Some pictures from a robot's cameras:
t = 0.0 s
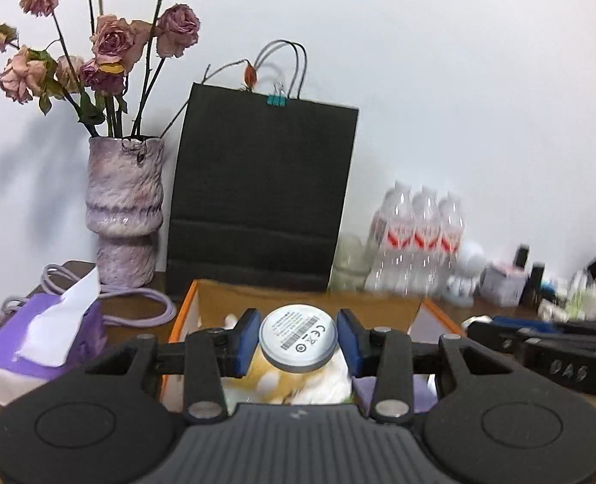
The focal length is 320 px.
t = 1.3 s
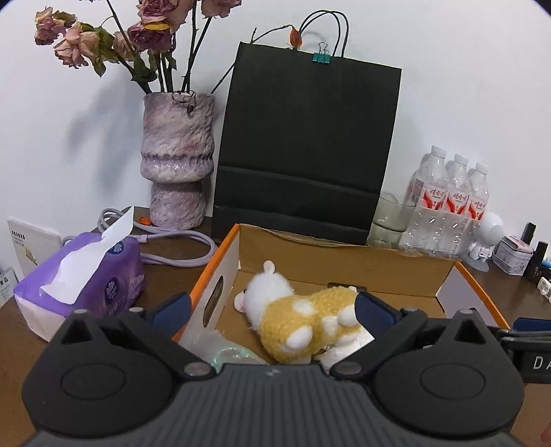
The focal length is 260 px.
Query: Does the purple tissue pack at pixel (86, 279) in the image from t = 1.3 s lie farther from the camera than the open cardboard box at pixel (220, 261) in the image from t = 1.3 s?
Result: no
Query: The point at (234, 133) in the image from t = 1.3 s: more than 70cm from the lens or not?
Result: no
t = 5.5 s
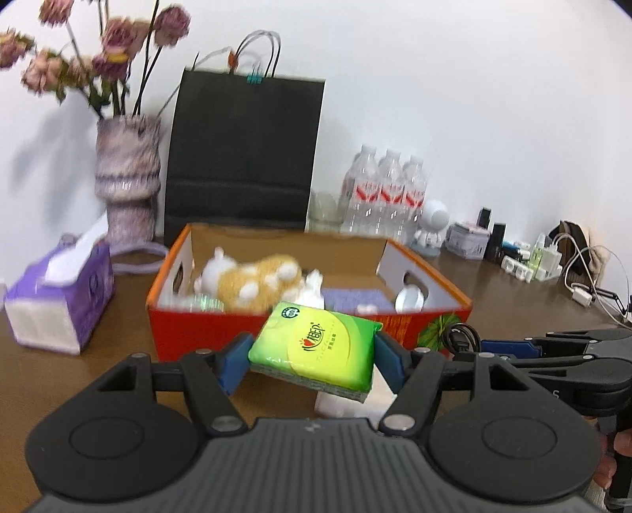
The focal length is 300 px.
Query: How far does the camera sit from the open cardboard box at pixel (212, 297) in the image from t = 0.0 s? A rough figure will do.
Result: around 40cm
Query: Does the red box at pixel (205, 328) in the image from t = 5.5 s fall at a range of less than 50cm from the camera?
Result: yes
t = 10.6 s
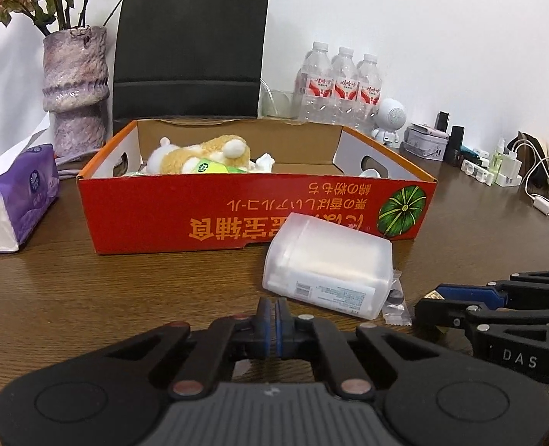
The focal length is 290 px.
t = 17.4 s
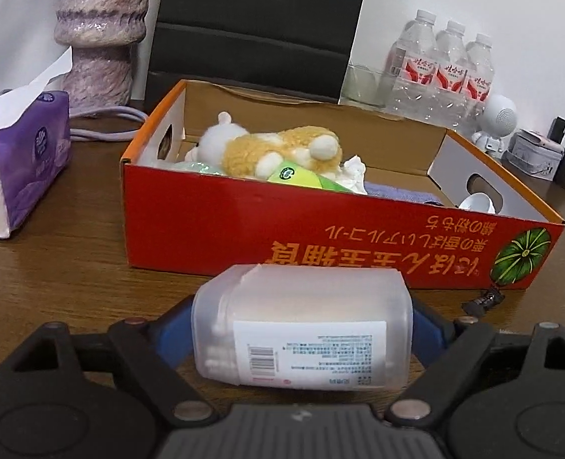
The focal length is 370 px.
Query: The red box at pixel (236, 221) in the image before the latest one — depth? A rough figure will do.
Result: around 23cm
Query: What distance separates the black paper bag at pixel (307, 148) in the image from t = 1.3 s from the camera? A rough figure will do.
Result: around 36cm
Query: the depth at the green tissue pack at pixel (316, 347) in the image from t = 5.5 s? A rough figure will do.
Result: around 14cm
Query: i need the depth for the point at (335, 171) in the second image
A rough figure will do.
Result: around 37cm
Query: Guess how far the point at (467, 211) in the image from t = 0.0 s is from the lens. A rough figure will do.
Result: around 64cm
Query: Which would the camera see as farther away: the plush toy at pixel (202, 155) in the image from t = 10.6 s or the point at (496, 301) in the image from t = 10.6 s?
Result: the plush toy at pixel (202, 155) in the image from t = 10.6 s
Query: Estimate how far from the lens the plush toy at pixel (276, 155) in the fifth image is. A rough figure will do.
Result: around 27cm
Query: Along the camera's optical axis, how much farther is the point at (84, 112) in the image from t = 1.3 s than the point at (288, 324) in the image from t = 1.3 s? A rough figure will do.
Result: around 26cm
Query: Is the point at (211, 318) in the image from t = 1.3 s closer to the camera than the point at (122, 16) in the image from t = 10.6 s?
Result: yes
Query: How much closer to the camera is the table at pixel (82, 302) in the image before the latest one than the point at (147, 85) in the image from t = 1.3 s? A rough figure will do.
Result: 17cm
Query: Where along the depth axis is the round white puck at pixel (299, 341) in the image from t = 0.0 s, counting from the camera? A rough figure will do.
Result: around 13cm
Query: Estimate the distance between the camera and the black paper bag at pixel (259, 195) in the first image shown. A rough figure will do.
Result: around 46cm
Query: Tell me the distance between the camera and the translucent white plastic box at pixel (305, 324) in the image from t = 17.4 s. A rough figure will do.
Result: around 12cm
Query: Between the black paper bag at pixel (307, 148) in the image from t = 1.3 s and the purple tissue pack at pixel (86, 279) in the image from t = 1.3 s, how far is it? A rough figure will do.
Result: around 32cm
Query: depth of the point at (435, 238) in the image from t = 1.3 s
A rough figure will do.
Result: around 47cm
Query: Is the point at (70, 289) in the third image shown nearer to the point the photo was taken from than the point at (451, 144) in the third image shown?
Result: yes
